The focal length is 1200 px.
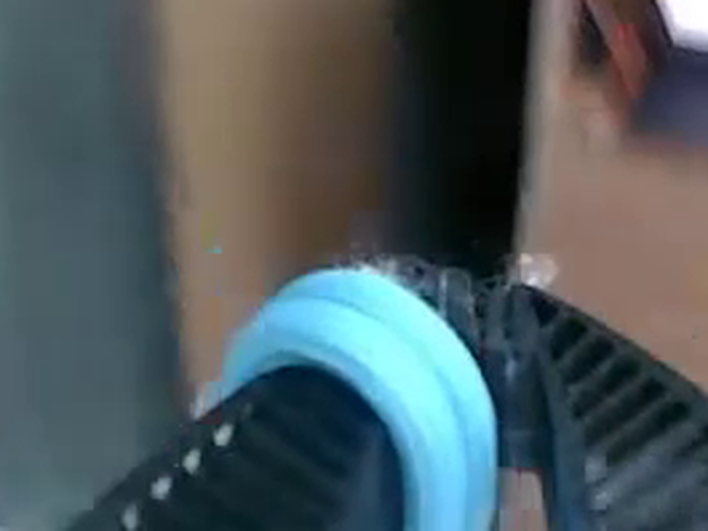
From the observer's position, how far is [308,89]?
3.982 ft

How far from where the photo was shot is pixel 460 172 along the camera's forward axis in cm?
157.7

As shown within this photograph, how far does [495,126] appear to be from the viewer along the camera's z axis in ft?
5.030

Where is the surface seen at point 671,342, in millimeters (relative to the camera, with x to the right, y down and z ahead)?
(261, 66, 983)

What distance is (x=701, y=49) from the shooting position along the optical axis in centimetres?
115.0

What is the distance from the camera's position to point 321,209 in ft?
4.193

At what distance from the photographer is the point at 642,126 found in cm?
98.5

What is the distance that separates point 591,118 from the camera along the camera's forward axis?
984mm

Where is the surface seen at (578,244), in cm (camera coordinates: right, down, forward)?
(18.3, -1.6, 97.9)

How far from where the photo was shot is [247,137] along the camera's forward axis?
3.717 feet

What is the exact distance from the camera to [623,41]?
111.5 centimetres
